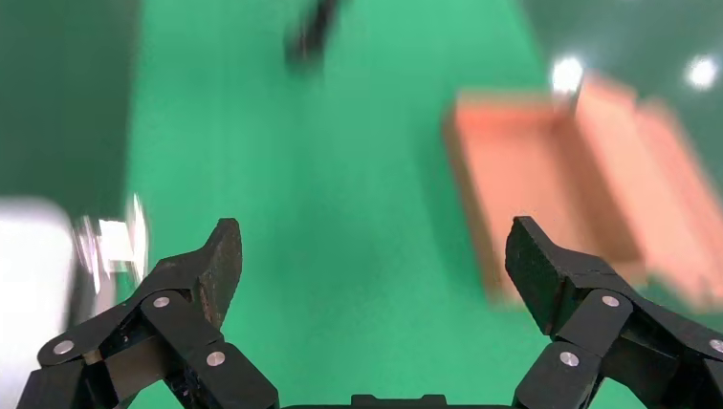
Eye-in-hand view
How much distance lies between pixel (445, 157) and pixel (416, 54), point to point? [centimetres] Estimated: 13.3 centimetres.
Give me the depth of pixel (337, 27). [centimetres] Depth: 48.0 centimetres.
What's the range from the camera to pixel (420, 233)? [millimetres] 416 millimetres.
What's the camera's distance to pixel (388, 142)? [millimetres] Estimated at 443 millimetres.
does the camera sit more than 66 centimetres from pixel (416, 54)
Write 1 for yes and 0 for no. 0
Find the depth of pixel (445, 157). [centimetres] Pixel (445, 157) sits about 45.3 centimetres away.
